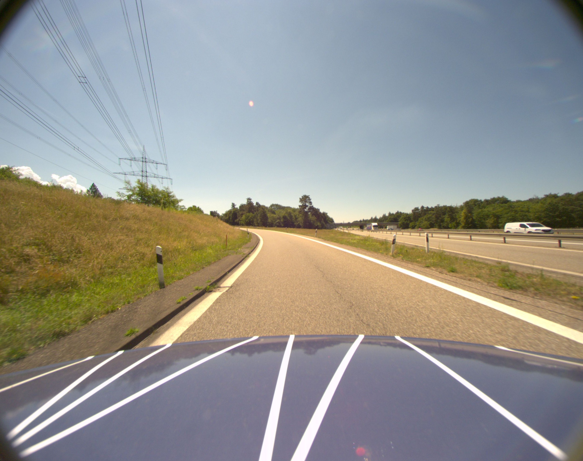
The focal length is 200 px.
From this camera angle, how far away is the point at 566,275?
6020 mm

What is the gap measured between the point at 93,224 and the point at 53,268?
4242mm

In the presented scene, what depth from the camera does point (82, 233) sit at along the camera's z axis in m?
7.78

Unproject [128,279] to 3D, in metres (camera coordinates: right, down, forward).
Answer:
(-4.91, 1.39, 6.14)

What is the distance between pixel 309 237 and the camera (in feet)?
85.9

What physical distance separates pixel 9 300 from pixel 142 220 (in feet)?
31.0

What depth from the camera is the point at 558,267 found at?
7121mm

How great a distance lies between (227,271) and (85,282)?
12.5 ft

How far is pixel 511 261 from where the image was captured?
27.5 feet

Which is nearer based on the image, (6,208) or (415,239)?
(6,208)

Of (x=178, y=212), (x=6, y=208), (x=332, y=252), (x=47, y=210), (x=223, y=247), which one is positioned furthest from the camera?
(x=178, y=212)

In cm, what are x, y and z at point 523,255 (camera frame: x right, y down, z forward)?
(1120, 111, 991)

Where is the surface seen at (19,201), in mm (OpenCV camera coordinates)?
(-9938, -1124, 7436)

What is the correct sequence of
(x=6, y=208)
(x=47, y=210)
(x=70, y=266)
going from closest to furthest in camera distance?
(x=70, y=266)
(x=6, y=208)
(x=47, y=210)

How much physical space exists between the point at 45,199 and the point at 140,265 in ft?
16.3

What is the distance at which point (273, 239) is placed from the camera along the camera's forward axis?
25.9 meters

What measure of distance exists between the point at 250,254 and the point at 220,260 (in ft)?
10.0

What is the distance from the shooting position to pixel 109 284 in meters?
5.24

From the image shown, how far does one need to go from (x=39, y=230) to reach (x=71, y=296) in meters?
3.75

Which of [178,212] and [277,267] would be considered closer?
[277,267]

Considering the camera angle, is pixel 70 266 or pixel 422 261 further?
pixel 422 261

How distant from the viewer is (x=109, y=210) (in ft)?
36.9

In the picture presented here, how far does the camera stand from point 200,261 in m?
9.77
